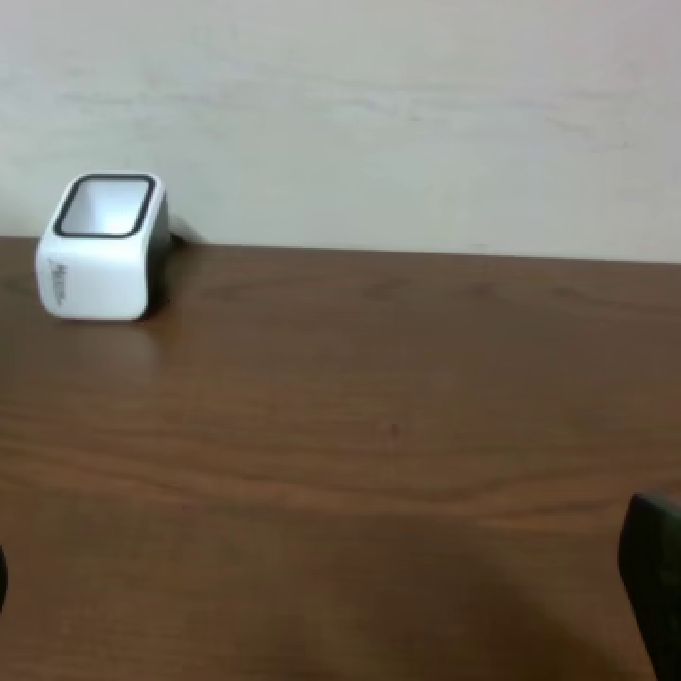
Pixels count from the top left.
<question>Moving forward 58 centimetres along where it's aimed, does the hand stay short of the white box-shaped barcode scanner?</question>
<answer>No.</answer>
<question>Tell me the sideways offset of the white box-shaped barcode scanner relative to the end effector. In centimeters, please. Use a full sentence.</question>
<answer>Centering the tool tip on the white box-shaped barcode scanner calls for a sideways translation of 14.7 centimetres left.</answer>
